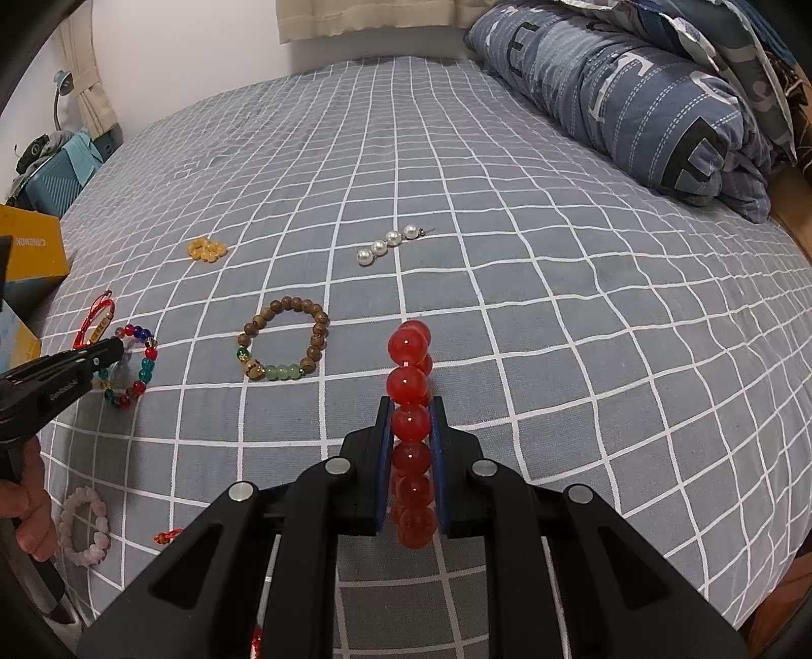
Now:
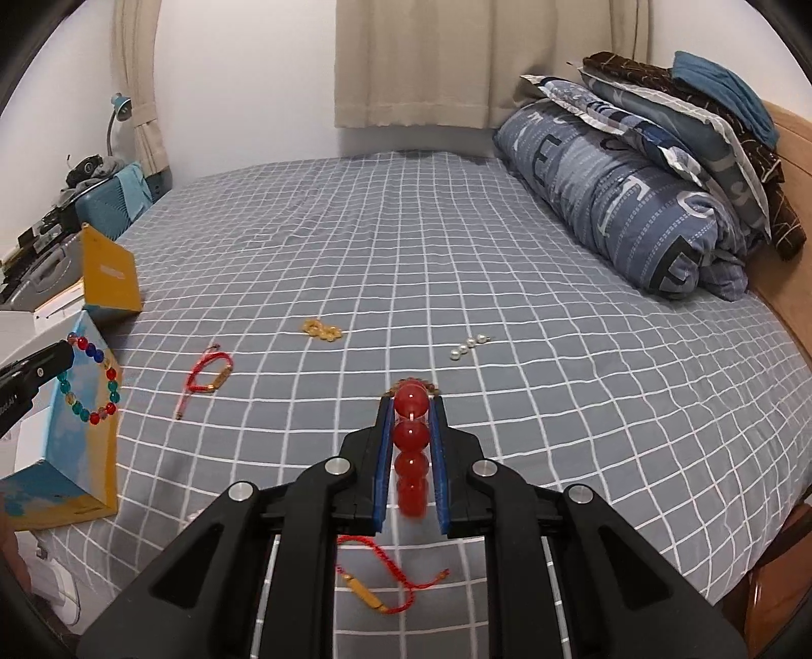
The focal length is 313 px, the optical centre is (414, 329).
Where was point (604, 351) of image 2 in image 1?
[611, 252]
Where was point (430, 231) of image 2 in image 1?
[377, 125]
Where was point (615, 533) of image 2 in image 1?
on the gripper
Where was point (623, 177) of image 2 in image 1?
[617, 53]
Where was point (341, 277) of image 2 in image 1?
[253, 185]
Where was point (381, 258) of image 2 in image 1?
[308, 158]
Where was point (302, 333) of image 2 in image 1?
[187, 258]
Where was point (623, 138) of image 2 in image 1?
[615, 16]
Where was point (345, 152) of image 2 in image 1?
[295, 69]
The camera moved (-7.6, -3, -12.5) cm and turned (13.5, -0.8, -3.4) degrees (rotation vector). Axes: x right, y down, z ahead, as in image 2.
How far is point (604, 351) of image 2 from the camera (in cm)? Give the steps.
In image 1: (611, 252)
Lens distortion: too large to triangulate
Depth ≈ 34.9 cm
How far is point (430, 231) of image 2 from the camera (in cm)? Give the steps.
In image 1: (377, 125)
Lens distortion: too large to triangulate
Depth ≈ 65.7 cm
